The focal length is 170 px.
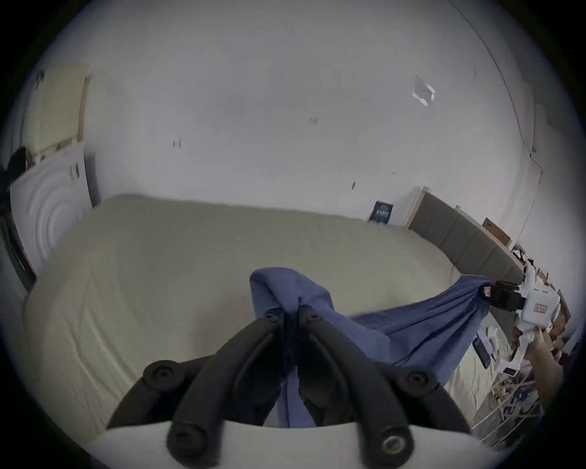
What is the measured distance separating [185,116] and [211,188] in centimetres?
39.3

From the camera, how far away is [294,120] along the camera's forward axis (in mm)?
701

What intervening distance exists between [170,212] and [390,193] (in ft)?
4.186

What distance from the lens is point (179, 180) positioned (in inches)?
28.96

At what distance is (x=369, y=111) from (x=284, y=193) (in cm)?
65.5

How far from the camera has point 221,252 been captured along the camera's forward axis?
0.511 m

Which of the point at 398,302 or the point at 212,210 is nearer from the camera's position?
the point at 398,302

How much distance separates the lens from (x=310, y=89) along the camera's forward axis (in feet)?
2.033

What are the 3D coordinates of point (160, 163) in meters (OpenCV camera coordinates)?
(-0.672, -0.363, 0.659)

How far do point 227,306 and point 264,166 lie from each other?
0.666m

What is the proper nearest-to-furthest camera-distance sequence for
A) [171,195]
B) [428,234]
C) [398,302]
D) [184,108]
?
1. [398,302]
2. [184,108]
3. [171,195]
4. [428,234]

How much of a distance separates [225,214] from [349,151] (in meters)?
0.712

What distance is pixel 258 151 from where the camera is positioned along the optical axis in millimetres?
755

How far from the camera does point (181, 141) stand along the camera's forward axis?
63.5 centimetres

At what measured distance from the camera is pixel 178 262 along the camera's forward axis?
42.1 cm

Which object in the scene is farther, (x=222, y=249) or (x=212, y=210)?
(x=212, y=210)

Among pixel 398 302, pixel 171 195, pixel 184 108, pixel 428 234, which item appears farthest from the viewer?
pixel 428 234

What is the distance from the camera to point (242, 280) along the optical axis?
0.438 m

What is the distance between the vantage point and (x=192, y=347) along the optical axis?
0.256 m

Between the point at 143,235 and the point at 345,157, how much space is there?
0.994 metres

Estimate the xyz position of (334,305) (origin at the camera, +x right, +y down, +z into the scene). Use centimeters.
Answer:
(11.3, 19.0, 43.7)

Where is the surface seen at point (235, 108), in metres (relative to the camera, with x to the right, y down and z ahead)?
(-0.260, -0.570, 0.618)
